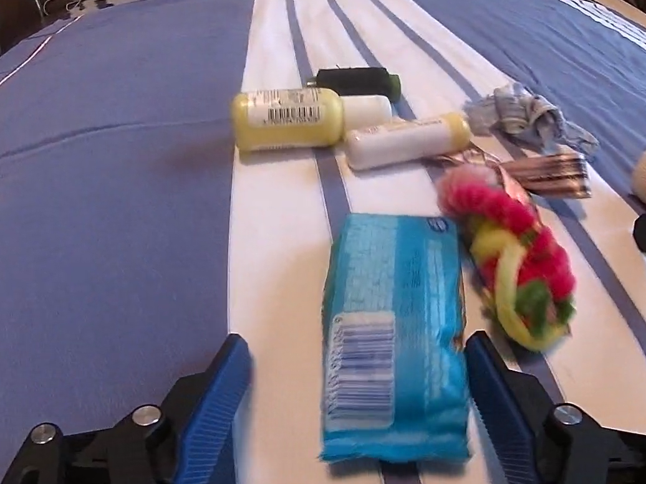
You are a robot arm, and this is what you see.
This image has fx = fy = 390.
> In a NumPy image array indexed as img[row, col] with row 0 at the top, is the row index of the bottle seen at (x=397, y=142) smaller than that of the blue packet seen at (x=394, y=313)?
yes
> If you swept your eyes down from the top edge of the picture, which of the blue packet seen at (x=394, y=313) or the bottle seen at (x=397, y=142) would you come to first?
the bottle
